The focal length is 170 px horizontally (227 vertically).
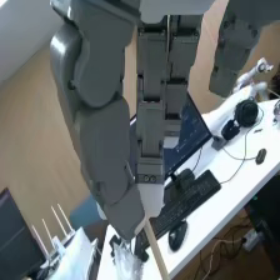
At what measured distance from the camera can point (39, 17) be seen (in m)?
2.130

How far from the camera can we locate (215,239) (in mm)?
1533

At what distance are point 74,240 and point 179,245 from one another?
726mm

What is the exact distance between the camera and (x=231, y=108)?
3.295 ft

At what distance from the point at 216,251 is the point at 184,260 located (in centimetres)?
109.5

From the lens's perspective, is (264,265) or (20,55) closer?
(264,265)

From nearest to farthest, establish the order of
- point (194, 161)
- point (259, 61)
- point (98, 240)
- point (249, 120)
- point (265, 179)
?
point (265, 179) → point (249, 120) → point (194, 161) → point (98, 240) → point (259, 61)

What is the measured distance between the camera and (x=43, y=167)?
2606mm

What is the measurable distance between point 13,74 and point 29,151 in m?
0.910

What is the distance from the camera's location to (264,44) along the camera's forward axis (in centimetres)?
269.2

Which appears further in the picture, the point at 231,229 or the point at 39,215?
the point at 39,215

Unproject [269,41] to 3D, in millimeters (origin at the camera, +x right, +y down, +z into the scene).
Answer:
(2020, -1164, 2690)

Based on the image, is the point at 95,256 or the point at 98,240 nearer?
the point at 95,256

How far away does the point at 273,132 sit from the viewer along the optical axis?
0.728 metres

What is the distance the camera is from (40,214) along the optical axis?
2.630 m

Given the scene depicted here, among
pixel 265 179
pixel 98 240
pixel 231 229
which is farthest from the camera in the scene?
pixel 231 229

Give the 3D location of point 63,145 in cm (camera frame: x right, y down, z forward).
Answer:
(-119.7, 7.2, 259.6)

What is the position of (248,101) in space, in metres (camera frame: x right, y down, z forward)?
(0.561, -0.149, 0.897)

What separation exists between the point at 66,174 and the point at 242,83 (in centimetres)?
273.3

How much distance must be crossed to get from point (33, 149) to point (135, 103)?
1.659 meters

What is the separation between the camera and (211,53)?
254.4cm

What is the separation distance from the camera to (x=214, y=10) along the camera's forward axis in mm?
2546

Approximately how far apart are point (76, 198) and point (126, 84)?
1.519m
